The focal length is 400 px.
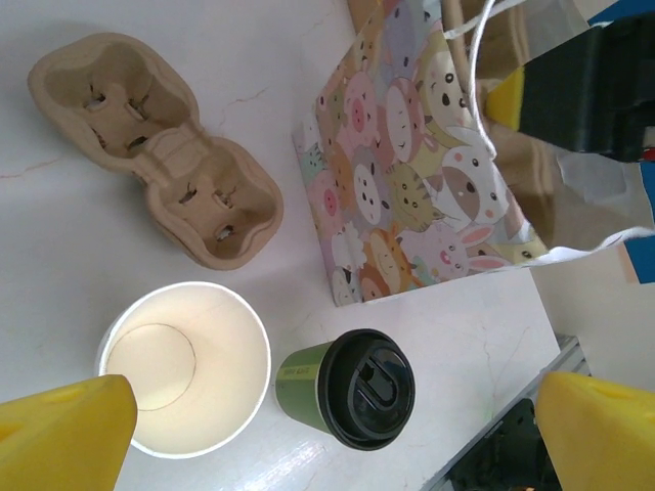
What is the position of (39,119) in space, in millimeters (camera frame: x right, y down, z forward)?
(-234, -102, 323)

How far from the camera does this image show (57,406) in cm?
7.5

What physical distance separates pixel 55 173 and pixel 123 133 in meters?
0.062

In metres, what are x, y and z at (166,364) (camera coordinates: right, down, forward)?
(-0.120, 0.089, 0.297)

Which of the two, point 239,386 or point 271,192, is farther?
point 271,192

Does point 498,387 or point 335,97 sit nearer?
point 335,97

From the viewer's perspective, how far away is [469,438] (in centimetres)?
50.7

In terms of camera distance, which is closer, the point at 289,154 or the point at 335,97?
the point at 335,97

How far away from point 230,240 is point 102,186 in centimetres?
11.5

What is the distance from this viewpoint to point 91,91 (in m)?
0.327

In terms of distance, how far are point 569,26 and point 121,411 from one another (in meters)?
0.369

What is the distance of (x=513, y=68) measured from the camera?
0.297 meters

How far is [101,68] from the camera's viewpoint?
0.321 metres

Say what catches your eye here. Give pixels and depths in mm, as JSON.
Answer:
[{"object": "cup tray", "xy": [155, 143], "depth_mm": 317}]

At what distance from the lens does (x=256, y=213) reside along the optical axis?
383 millimetres

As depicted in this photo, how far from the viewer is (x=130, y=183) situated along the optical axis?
351 mm

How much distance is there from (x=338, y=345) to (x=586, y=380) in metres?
0.228

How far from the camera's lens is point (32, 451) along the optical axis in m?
0.064
